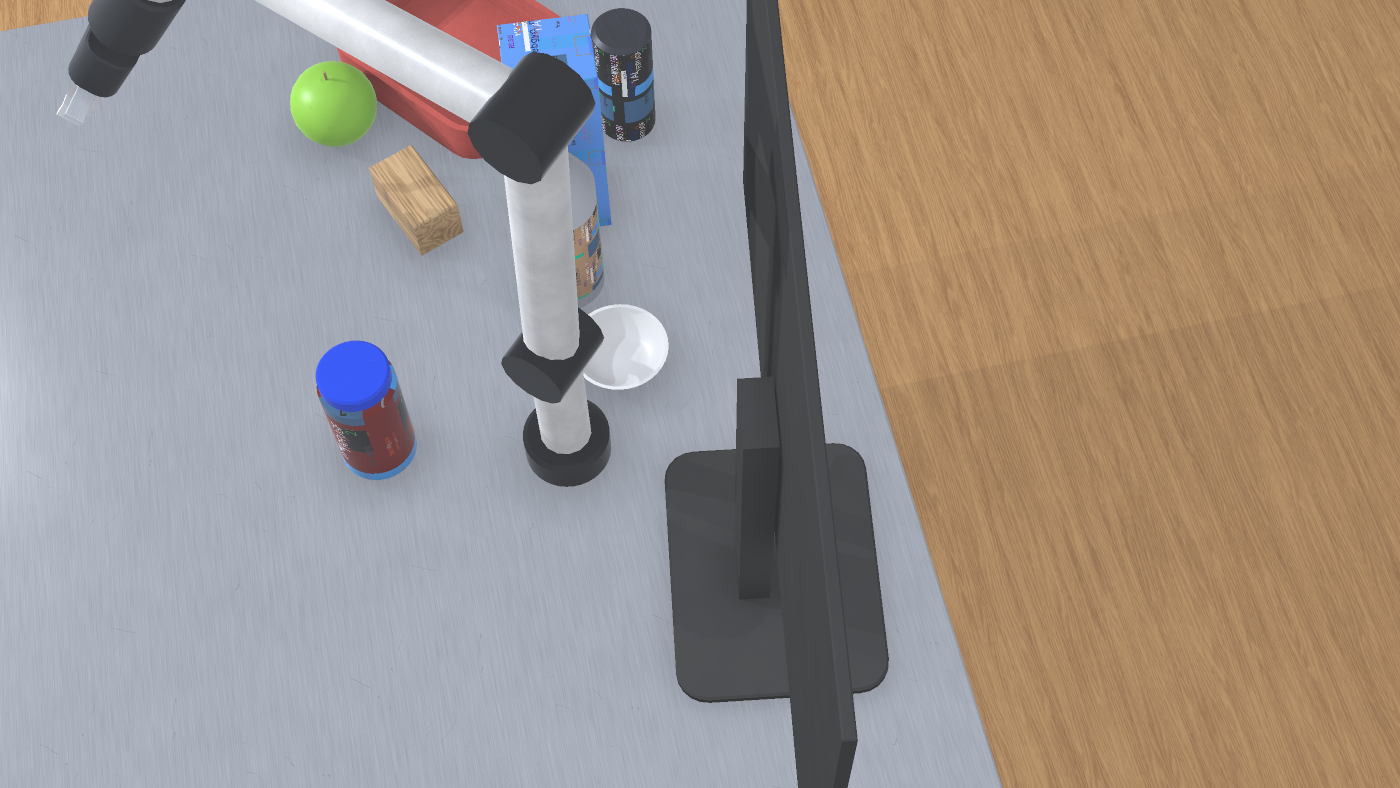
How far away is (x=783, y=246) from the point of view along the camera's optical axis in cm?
110.6

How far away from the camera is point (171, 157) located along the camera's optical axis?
1695 millimetres

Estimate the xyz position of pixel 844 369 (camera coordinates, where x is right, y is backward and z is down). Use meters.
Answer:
(0.126, -1.580, -0.021)

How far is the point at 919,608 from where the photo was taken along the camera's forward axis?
4.833 ft

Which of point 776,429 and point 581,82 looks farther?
point 776,429

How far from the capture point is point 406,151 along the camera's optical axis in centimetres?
163.8

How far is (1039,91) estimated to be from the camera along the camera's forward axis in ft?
8.987

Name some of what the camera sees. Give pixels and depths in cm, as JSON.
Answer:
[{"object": "monitor", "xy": [778, 488], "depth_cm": 129.6}, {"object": "jar", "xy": [366, 410], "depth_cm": 142.9}]

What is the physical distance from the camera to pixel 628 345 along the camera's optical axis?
158.9cm

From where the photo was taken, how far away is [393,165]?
1631mm

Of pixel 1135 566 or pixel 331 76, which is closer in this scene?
pixel 331 76

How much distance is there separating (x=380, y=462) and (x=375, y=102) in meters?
0.372

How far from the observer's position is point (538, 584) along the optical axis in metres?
1.486

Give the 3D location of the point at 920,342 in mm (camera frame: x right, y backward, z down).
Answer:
(308, -2532, -72)

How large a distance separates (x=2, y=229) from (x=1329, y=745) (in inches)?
64.82

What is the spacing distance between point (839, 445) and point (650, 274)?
24.1 cm

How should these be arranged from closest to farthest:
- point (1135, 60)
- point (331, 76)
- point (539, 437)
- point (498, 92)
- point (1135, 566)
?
point (498, 92) → point (539, 437) → point (331, 76) → point (1135, 566) → point (1135, 60)

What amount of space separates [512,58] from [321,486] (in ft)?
1.289
